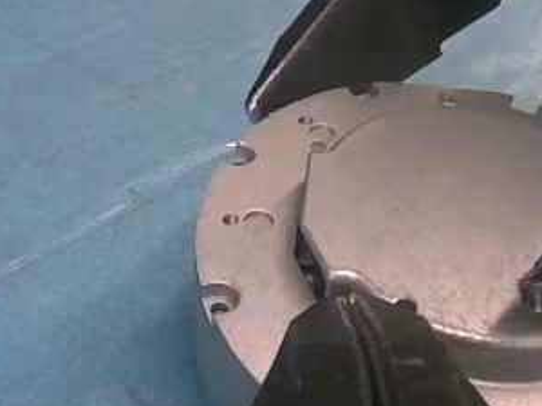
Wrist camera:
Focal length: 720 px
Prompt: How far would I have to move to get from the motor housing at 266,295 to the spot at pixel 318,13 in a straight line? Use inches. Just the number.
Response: 2.5

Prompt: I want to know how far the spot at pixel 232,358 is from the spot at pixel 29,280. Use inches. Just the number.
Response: 2.7

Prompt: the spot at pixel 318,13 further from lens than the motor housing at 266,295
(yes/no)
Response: yes

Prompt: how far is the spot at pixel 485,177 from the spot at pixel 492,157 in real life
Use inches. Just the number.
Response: 0.2

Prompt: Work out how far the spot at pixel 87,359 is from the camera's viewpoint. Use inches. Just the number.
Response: 5.3

